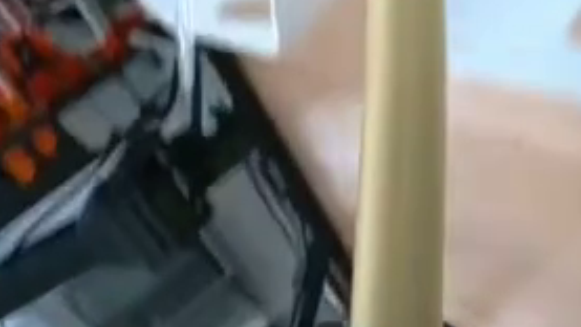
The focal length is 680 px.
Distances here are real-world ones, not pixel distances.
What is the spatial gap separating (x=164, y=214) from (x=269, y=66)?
0.15 meters

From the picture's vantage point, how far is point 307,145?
22.52 inches

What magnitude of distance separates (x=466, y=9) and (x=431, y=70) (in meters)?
0.08

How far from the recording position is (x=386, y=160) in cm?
8.8

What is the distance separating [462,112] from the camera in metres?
0.34

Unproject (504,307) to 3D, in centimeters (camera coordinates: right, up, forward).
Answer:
(14.5, -9.7, 44.9)

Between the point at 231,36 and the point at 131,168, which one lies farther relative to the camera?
the point at 131,168

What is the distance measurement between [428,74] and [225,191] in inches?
20.44

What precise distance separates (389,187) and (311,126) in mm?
445

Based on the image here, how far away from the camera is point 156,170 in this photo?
560mm

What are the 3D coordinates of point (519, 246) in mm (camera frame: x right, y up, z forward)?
(130, -47, 379)

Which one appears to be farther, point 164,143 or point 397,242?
point 164,143

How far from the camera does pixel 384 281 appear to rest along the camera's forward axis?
0.273 feet

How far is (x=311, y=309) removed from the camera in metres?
0.68

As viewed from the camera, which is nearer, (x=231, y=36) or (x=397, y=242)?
(x=397, y=242)

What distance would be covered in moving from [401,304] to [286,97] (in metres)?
0.46

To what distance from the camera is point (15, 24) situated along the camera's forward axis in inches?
88.57

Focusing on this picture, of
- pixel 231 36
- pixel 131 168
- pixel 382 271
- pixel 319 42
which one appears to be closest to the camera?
pixel 382 271

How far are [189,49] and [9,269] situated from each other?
24.2cm

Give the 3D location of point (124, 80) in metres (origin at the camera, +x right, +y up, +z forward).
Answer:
(-0.672, 0.330, 2.837)

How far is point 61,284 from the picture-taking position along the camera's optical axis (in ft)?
1.91

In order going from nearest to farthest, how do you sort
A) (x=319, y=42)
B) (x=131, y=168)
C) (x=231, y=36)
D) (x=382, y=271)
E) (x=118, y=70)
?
(x=382, y=271), (x=231, y=36), (x=319, y=42), (x=131, y=168), (x=118, y=70)

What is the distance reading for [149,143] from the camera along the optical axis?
57.2 centimetres
